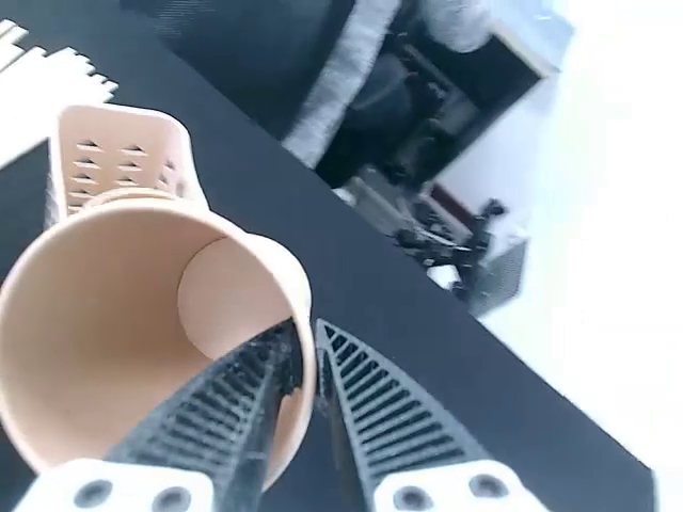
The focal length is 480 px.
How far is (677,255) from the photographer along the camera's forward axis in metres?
0.827

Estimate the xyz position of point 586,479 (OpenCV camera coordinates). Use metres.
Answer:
(0.283, 0.260, 0.548)

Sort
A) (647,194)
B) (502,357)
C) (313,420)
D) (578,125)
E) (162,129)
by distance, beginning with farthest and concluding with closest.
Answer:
1. (578,125)
2. (647,194)
3. (502,357)
4. (313,420)
5. (162,129)

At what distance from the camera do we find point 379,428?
9.2cm

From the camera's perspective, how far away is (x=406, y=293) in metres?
0.553

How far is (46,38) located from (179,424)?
0.526m

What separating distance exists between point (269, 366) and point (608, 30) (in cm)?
161.4

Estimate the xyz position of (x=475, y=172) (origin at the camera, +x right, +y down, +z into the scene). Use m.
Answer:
(0.499, -0.273, 1.731)

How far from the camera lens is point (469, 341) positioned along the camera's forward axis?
0.564 meters

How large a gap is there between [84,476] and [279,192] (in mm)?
470

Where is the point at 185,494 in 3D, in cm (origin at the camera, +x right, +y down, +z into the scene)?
(-2.3, 3.7, 7.4)

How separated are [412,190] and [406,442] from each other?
65.10 inches

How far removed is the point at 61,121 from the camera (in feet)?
0.920

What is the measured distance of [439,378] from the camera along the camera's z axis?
20.22 inches

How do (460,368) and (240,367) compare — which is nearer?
(240,367)

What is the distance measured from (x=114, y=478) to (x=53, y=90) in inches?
18.91

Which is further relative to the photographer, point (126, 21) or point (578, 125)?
point (578, 125)

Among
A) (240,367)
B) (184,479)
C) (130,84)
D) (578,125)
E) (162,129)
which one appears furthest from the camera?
(578,125)

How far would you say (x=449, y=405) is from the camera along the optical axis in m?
0.503

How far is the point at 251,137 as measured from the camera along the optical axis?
0.557m

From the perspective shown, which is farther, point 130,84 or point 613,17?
point 613,17

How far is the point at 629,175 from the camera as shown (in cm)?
104.5

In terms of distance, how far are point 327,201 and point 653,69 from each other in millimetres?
1044
